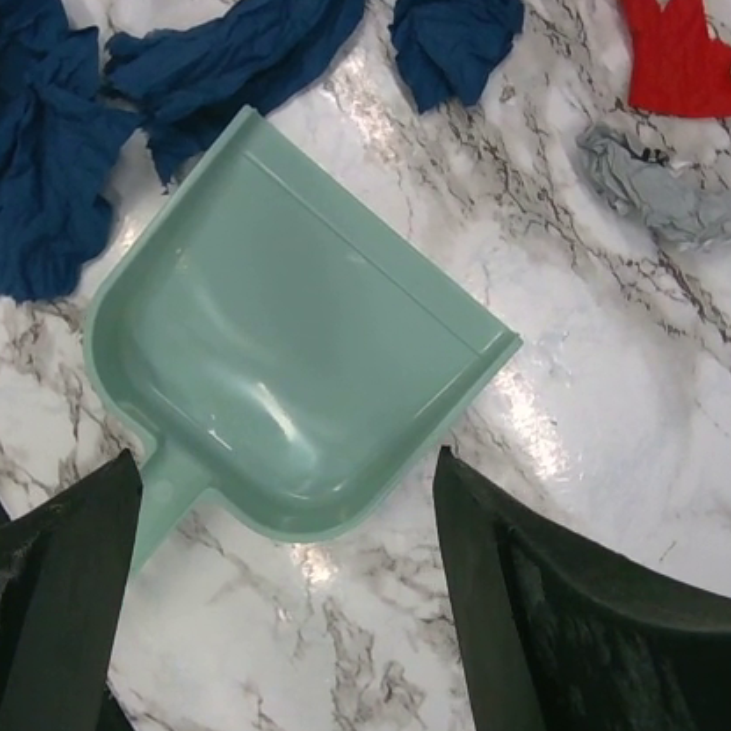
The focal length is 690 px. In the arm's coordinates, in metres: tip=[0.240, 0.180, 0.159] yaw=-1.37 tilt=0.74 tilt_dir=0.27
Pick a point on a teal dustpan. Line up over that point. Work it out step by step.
Teal dustpan: at (292, 352)
Where the gripper would land: (320, 382)
Gap right in the picture ≈ -0.012 m
Gap up in the picture ≈ 0.013 m
Picture right, in the arm's axes = (cos(yaw), sin(yaw)) = (cos(-1.37), sin(-1.37)) = (0.199, -0.980)
Picture up, in the arm's axes = (-sin(yaw), cos(yaw)) = (0.980, 0.199)
Move = gap right × picture right + gap up × picture up = -0.012 × (0.199, -0.980) + 0.013 × (0.980, 0.199) = (0.010, 0.014) m
Target = tip + move = (0.240, 0.180) + (0.010, 0.014) = (0.250, 0.194) m
Length of the move = √(0.010² + 0.014²) = 0.017 m
Lined up already (within 0.02 m)? 0.017 < 0.02, so yes
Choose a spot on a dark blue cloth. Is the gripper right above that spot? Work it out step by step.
Dark blue cloth: at (7, 132)
Where the gripper would land: (320, 382)
Gap right in the picture ≈ -0.125 m
Gap up in the picture ≈ 0.104 m
Picture right, in the arm's axes = (cos(yaw), sin(yaw)) = (cos(-1.37), sin(-1.37)) = (0.199, -0.980)
Picture up, in the arm's axes = (-sin(yaw), cos(yaw)) = (0.980, 0.199)
Move = gap right × picture right + gap up × picture up = -0.125 × (0.199, -0.980) + 0.104 × (0.980, 0.199) = (0.077, 0.143) m
Target = tip + move = (0.240, 0.180) + (0.077, 0.143) = (0.317, 0.323) m
Length of the move = √(0.077² + 0.143²) = 0.162 m
Lined up (within 0.02 m)? 0.162 ≥ 0.02, so no
